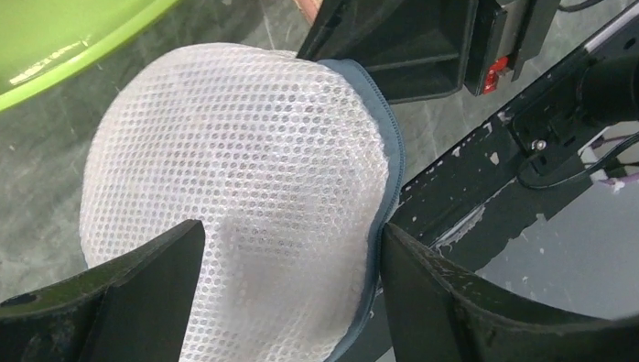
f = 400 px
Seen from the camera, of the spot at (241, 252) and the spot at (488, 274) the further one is the spot at (488, 274).
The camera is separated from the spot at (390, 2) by 5 inches.
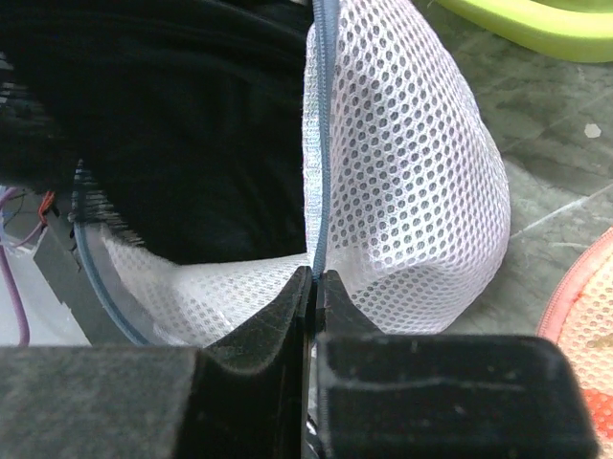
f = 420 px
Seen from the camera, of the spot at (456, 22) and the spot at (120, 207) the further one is the spot at (456, 22).
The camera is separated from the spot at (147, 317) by 7 inches.
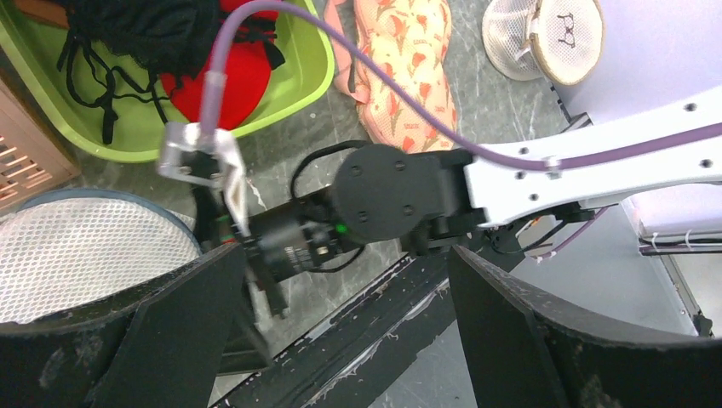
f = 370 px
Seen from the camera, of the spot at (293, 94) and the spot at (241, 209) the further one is the spot at (293, 94).
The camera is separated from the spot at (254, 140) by 17 inches.
